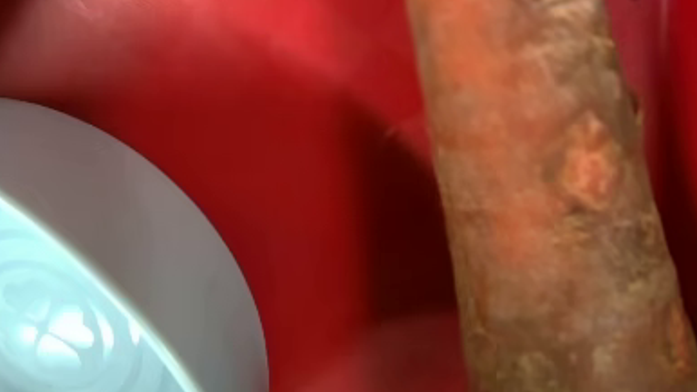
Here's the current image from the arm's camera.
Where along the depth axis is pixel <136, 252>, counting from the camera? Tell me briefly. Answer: Estimated at 7.6 cm.
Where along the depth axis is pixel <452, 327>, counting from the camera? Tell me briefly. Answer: Estimated at 10.7 cm.
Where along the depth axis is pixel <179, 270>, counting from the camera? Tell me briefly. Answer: Estimated at 8.3 cm.
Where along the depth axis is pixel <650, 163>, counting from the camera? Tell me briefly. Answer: Estimated at 9.2 cm.
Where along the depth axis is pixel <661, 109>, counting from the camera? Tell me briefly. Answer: Estimated at 8.9 cm.
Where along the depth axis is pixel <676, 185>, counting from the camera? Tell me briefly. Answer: Estimated at 9.0 cm.
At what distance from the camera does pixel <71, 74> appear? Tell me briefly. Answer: 9.8 cm or so.
